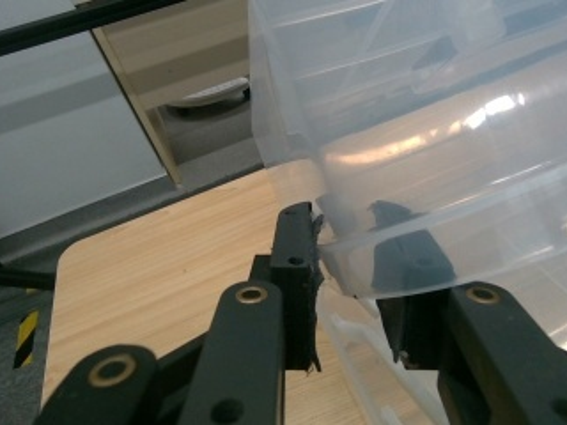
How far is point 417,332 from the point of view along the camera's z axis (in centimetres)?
7.8

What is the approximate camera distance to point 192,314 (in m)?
0.35

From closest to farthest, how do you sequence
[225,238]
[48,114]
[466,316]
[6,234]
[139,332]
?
[466,316] → [139,332] → [225,238] → [48,114] → [6,234]

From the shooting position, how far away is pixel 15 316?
1.23 m

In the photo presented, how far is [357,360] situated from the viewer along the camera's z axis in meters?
0.29

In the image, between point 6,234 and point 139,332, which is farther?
point 6,234

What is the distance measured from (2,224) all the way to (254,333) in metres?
1.64

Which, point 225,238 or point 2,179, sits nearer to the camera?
point 225,238

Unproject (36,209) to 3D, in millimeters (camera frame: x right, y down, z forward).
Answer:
(-873, -10, 1400)

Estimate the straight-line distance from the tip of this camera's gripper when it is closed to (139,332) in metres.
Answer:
0.30

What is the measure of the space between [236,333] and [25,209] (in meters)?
1.60

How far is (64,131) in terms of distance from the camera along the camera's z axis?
1.28 metres

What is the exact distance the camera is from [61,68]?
1173mm

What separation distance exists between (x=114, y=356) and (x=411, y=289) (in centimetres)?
5.5

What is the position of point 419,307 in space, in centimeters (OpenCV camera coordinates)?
(2.8, 1.9, 7.7)

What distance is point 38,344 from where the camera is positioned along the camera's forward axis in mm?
1129

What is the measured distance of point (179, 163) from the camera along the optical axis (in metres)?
1.66

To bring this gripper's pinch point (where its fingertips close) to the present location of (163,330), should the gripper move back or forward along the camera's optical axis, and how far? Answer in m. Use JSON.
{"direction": "forward", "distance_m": 0.236}

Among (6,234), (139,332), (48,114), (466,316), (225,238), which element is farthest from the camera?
(6,234)

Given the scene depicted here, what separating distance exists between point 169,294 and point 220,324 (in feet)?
1.09

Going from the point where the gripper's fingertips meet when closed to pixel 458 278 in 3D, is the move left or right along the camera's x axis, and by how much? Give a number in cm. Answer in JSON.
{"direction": "right", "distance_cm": 1.9}

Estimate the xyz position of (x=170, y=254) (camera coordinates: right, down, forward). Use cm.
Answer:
(-11.9, 4.4, 41.6)

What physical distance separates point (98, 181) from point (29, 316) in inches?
19.27

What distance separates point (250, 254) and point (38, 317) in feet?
3.65

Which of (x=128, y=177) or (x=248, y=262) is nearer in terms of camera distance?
(x=248, y=262)

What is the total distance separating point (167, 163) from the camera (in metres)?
1.48

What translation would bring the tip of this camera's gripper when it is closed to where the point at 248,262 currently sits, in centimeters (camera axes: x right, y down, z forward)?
(-4.9, 4.3, 27.2)
